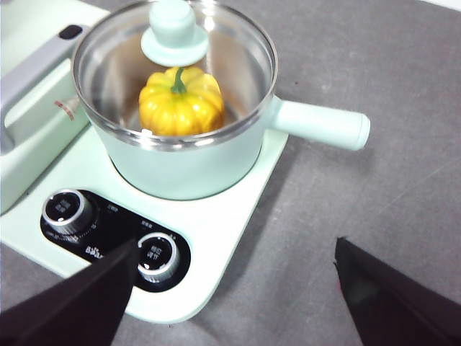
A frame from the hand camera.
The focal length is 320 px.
Is the yellow-orange pumpkin at 180,101 at a distance of less than 40 centimeters from the tips of the gripper fingers?
A: No B: Yes
Answer: B: Yes
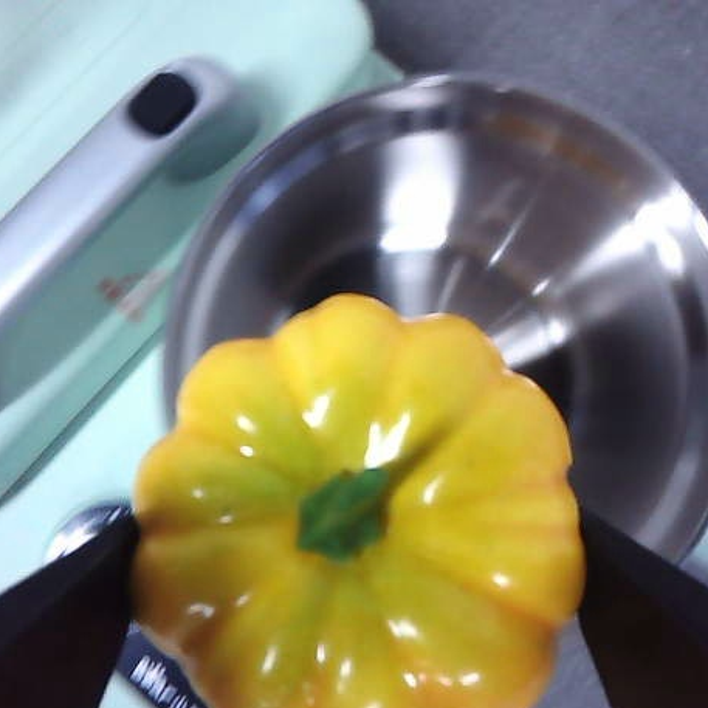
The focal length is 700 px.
Is the pumpkin at a distance of less than 3 centimeters from the tips of the gripper fingers?
A: Yes B: No
Answer: A: Yes
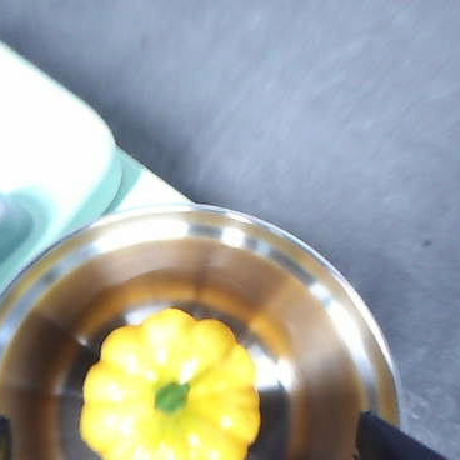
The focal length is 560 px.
Is the pumpkin at 171,403 at a distance of less than 20 centimeters from the tips of the gripper fingers?
A: No B: Yes
Answer: B: Yes
